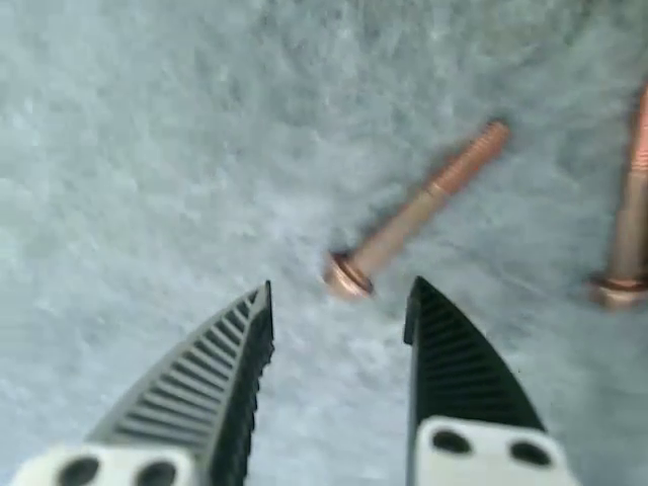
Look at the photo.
**The copper bolt seen at (x=415, y=208) to the point at (x=360, y=57), how far? Round it.**
2 inches

**The point at (x=161, y=335) to the point at (x=532, y=65), how far? Round it.**
6 inches

**The point at (x=495, y=156) to the point at (x=321, y=108), how far? Round it.**
2 inches

**The point at (x=329, y=198) to the point at (x=88, y=112), how far? Round it.**
3 inches

**Depth of the point at (x=161, y=335) from the viewer? Round it.**
7 inches

**From this vantage point, how far off is the copper bolt seen at (x=415, y=208)? Round it.**
6 inches

**Report the depth value at the point at (x=532, y=65). Round it.**
5 inches

**Find the depth of the point at (x=321, y=108). Round it.**
5 inches

